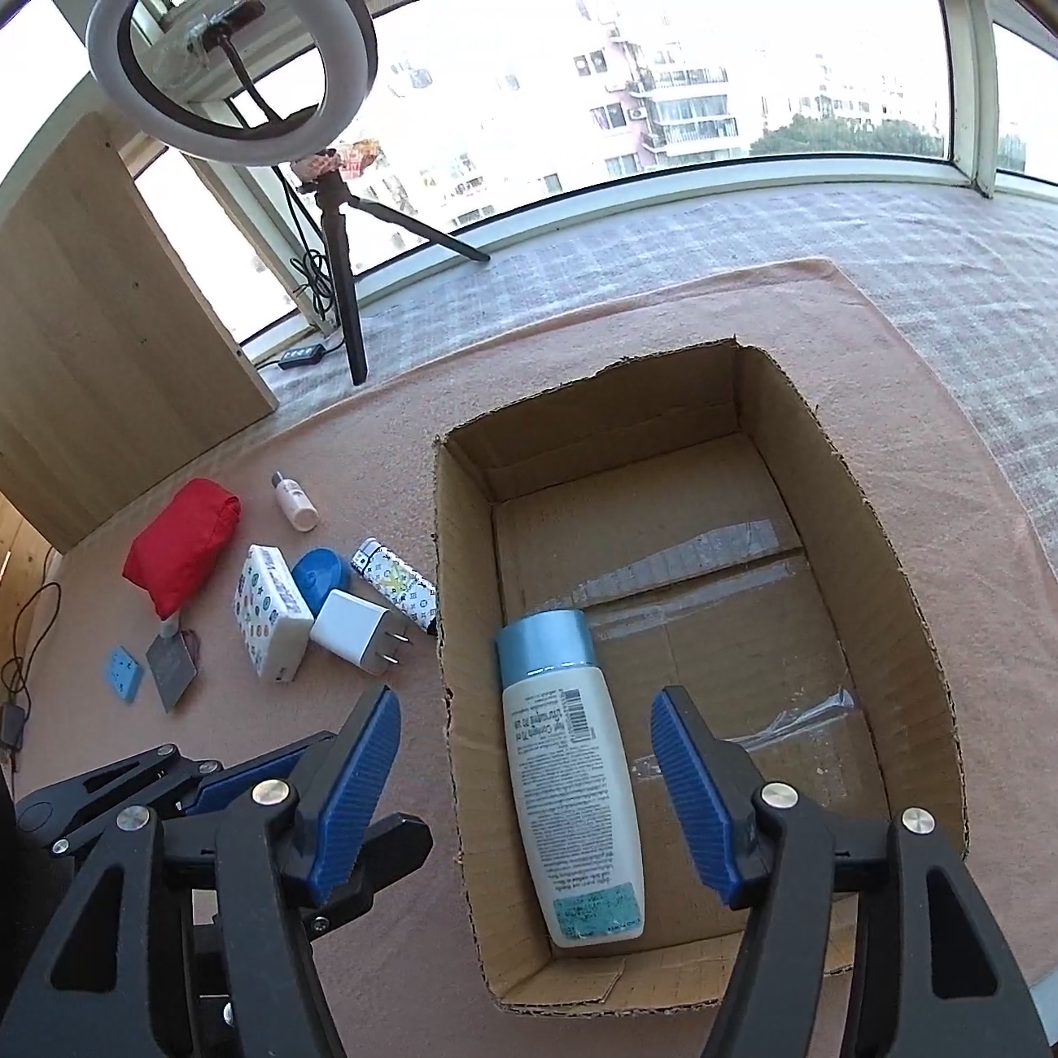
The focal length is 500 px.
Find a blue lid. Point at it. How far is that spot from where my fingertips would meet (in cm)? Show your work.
Where the fingertips would meet: pixel (527, 703), depth ≈ 12.9 cm
Blue lid: pixel (545, 640), depth ≈ 21.1 cm
Forward = object depth − fingertip depth = 21.1 − 12.9 = 8.2 cm
Right of the fingertips ≈ 0.8 cm
Down from the fingertips ≈ -0.4 cm
Straight-line distance = √(forward² + right² + down²) = √(8.2² + 0.8² + (-0.4)²) = 8.2 cm
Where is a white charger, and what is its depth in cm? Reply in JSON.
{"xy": [351, 626], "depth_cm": 26.1}
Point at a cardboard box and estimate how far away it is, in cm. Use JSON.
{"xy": [676, 497], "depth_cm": 24.9}
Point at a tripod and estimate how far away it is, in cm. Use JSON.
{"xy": [333, 192], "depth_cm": 31.5}
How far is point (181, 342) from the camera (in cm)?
37.3
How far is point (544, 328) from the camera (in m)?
0.357
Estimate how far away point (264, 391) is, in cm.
43.9
